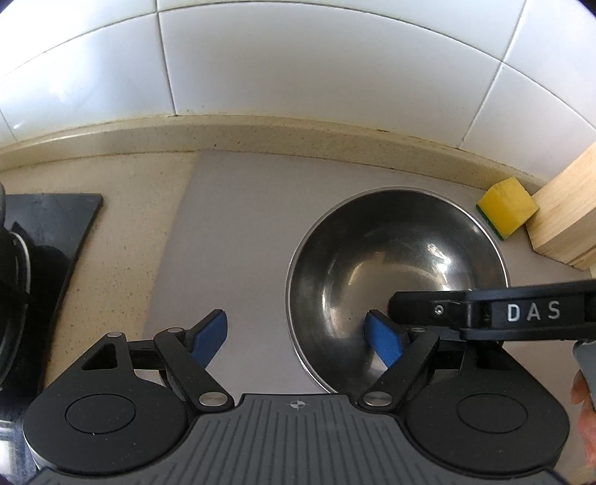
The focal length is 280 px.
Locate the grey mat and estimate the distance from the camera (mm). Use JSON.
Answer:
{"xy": [231, 231], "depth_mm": 236}

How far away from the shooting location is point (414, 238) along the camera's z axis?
0.15 metres

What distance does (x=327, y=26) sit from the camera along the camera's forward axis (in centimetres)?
17.4

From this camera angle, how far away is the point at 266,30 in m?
0.18

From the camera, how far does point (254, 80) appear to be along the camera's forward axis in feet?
0.73

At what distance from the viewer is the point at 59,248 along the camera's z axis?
20.5cm

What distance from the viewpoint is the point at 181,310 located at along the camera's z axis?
19.9 cm

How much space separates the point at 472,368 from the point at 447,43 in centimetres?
25.5

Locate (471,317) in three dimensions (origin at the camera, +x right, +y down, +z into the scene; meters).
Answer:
(0.057, 0.021, 0.078)

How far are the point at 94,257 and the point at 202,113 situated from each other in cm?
18.3

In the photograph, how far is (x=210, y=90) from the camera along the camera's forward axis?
9.14 inches

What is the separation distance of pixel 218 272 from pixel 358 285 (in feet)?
0.38

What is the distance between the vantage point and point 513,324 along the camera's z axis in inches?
2.45

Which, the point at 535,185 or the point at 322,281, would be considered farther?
the point at 535,185

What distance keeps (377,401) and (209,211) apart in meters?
0.22

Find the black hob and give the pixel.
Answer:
[48, 231]

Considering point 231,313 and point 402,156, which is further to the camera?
point 402,156

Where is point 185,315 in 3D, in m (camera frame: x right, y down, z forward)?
(-0.086, 0.046, 0.197)

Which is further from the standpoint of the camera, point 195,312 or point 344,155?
point 344,155
